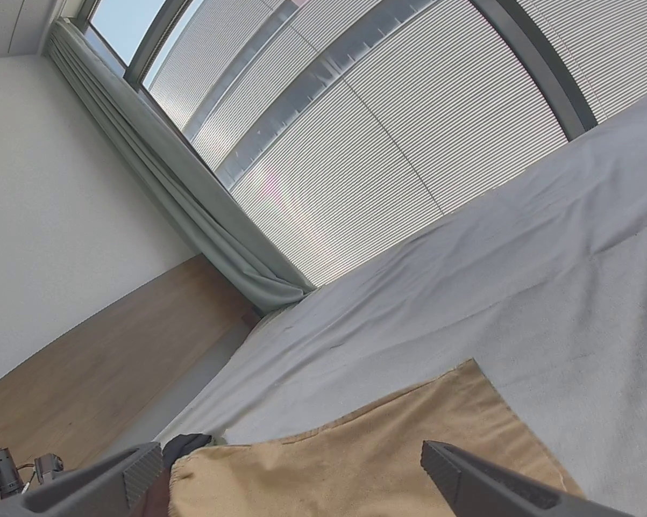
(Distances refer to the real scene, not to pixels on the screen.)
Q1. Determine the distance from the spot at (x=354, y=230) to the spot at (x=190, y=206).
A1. About 29.8 inches apart.

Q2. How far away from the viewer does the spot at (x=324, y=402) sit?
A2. The camera is 15.6 inches from the spot at (x=324, y=402).

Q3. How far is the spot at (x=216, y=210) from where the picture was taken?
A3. 48.2 inches from the camera.

